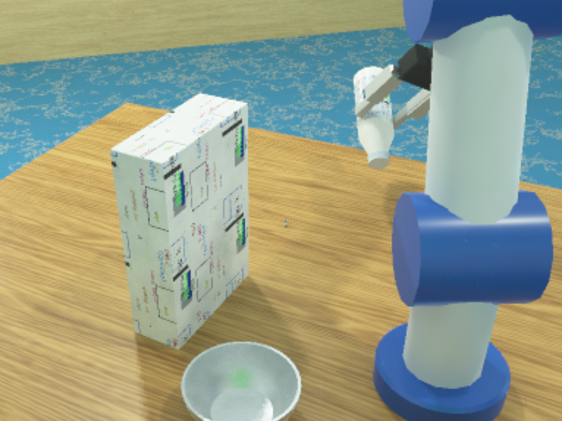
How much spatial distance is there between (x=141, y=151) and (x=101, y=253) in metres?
0.31

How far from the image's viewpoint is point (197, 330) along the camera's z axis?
78.7cm

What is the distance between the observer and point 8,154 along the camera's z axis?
2600 mm

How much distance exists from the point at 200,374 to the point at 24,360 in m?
0.21

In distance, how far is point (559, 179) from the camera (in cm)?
249.1

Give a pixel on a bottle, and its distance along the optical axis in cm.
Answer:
(374,122), 98.3 cm

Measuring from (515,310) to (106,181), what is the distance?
25.42 inches

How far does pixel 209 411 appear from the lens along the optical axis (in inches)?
26.56

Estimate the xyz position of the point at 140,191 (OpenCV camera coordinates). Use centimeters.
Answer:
(-14.0, -1.9, 66.6)

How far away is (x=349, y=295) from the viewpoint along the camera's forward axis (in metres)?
0.85

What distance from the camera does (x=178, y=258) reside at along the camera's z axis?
705 mm

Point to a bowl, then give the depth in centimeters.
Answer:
(241, 389), 70.3 centimeters

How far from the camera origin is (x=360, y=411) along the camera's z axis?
0.69 metres

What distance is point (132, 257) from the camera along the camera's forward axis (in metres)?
0.72

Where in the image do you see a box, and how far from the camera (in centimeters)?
(184, 214), 69.4 centimeters

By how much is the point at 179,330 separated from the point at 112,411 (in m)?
0.12

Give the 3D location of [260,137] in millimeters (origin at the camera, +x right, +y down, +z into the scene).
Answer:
(-38, -133, 1239)
